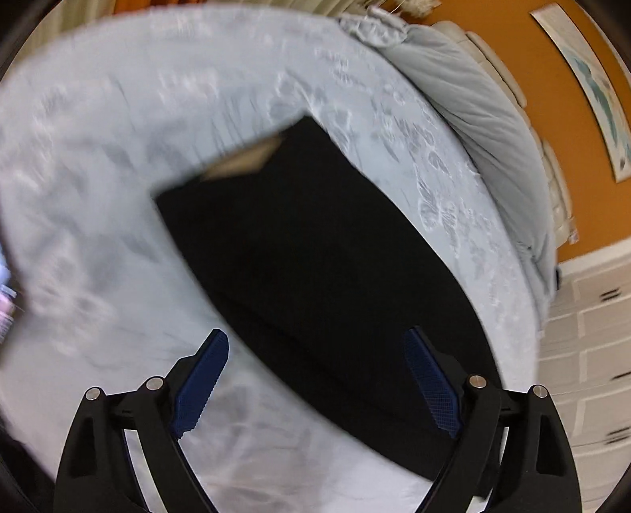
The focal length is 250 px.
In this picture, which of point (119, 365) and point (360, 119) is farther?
point (360, 119)

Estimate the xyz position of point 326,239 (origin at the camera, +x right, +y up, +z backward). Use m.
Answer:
(0.010, 0.015, -0.228)

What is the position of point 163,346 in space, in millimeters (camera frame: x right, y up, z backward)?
(-100, -58, -133)

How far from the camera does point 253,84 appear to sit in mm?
234

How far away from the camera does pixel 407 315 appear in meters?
0.26

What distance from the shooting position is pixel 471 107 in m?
0.54

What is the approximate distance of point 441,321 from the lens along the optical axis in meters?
0.30

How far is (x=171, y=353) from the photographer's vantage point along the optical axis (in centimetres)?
13.4

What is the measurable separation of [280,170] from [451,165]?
516mm

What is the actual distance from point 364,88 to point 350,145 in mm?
206

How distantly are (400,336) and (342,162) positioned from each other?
0.679 feet

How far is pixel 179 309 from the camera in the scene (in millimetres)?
146

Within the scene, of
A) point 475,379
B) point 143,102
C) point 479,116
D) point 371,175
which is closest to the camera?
point 475,379

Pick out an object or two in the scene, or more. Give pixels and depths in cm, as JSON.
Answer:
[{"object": "grey duvet", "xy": [475, 117], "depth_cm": 55.6}, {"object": "bed", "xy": [116, 165], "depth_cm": 13.6}]

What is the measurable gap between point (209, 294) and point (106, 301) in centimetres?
7.7

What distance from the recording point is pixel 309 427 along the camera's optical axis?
0.17 m

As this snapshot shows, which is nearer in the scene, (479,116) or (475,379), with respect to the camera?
(475,379)

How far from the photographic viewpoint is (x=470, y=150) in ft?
2.19
